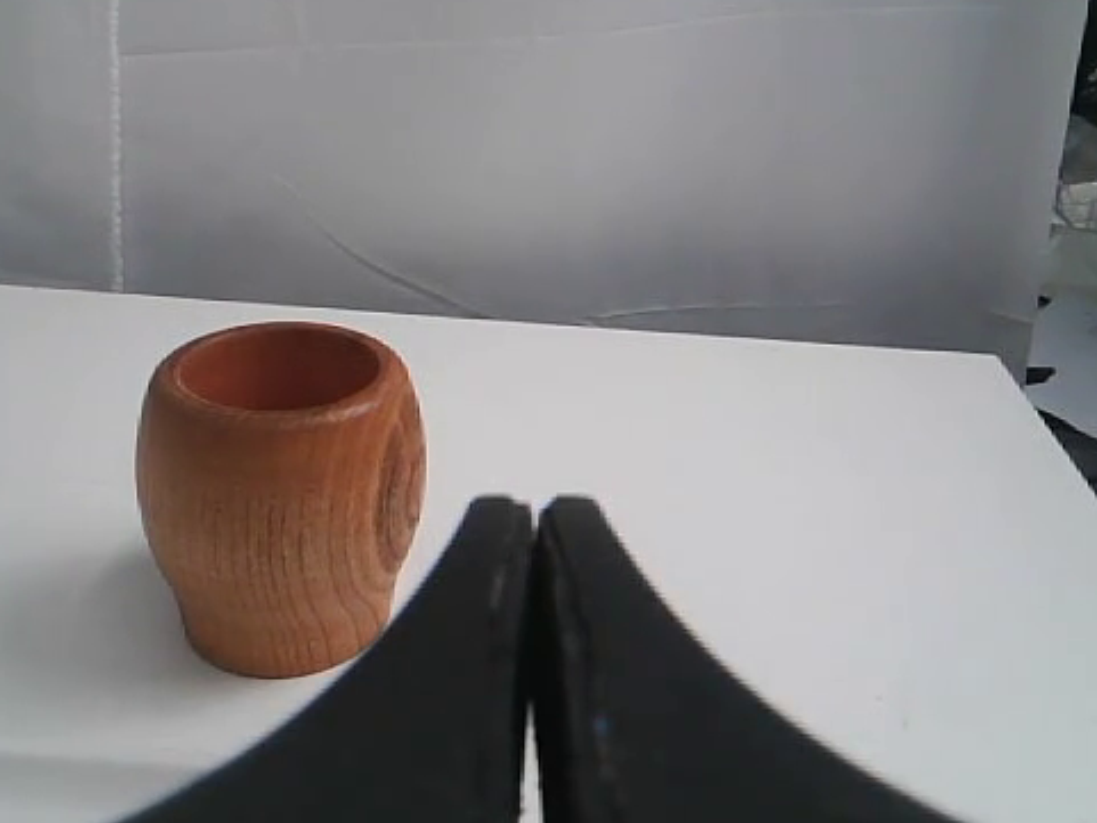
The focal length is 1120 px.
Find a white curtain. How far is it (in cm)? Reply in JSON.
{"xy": [589, 49], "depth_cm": 77.6}
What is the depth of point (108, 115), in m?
0.799
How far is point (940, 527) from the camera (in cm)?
56.7
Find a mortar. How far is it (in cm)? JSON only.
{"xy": [281, 495], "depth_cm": 38.3}
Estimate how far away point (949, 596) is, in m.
0.512
